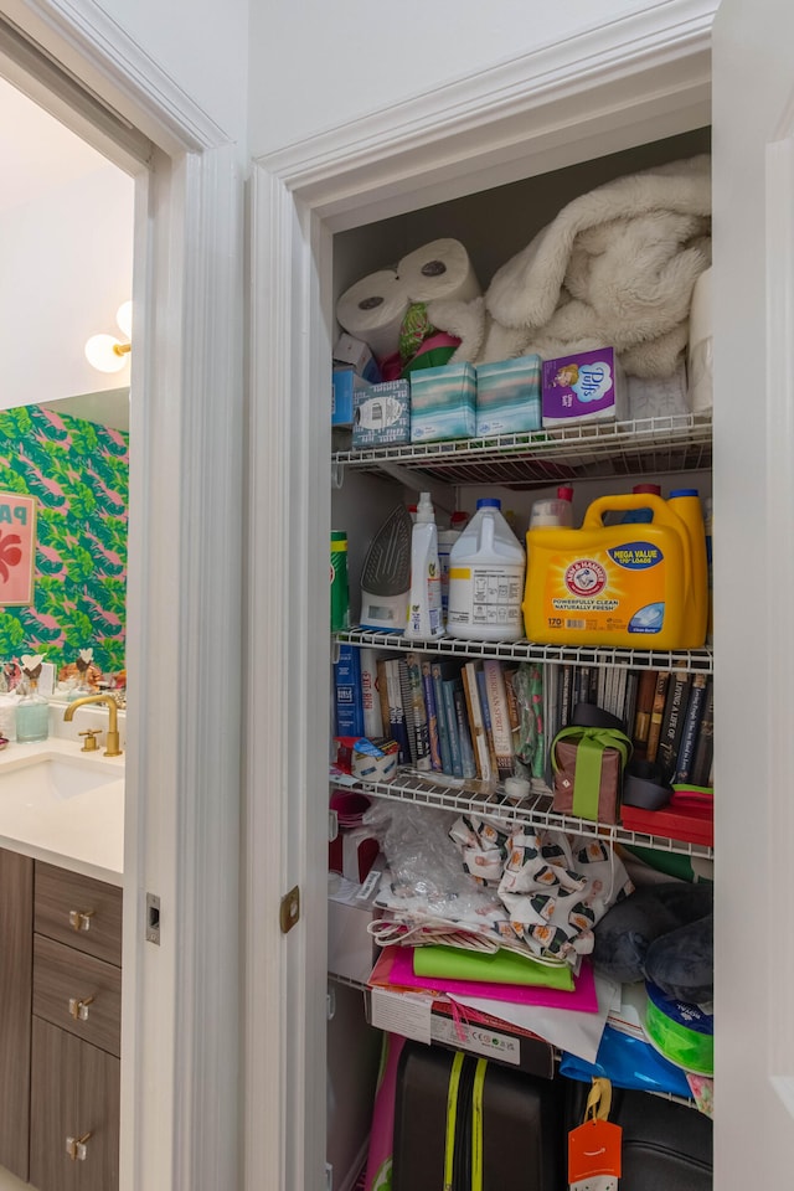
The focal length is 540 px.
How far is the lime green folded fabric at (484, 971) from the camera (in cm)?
99.3
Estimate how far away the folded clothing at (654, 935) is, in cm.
97.2
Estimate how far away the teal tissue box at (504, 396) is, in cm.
96.0
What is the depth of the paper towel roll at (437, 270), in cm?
108.3
